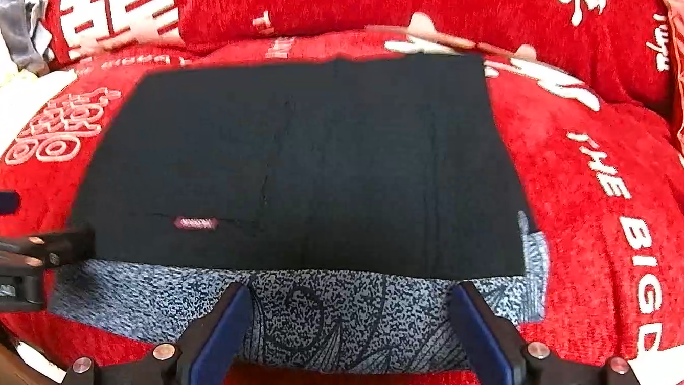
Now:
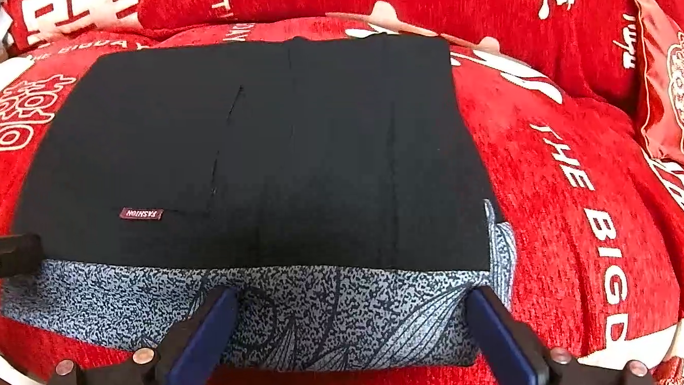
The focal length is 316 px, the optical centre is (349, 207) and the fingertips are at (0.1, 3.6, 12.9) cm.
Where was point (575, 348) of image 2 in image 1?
[606, 356]
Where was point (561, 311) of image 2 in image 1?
[594, 320]
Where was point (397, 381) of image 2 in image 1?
[434, 384]
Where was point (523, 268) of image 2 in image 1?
[558, 276]
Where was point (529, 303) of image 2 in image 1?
[563, 311]
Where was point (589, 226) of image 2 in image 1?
[624, 235]
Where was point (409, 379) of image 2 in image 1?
[445, 382]
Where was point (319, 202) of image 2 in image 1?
[365, 212]
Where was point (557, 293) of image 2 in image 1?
[591, 301]
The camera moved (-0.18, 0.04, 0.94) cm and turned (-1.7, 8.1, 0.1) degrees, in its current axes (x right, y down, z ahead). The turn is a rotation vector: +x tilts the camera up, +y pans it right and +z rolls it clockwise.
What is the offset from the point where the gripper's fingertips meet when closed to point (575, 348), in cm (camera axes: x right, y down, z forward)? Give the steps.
Same point in image 1: (606, 356)
Lens distortion: too large to triangulate
Depth by eye ≈ 16.6 cm
Right of the camera ≈ 16.2 cm
Down from the camera ≈ 10.0 cm
Offset = (right, down, depth) - fingertips = (16.2, 10.0, 16.6) - (0.1, 3.6, 12.9) = (16.1, 6.4, 3.7) cm
Between the fingers? no
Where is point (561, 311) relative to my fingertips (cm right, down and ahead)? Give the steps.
Same point in image 1: (594, 320)
Lens distortion: too large to triangulate
Depth by eye ≈ 18.0 cm
Right of the camera ≈ 15.2 cm
Down from the camera ≈ 7.4 cm
Offset = (right, down, depth) - fingertips = (15.2, 7.4, 18.0) - (0.1, 3.6, 12.9) = (15.1, 3.8, 5.1) cm
Between the fingers? no
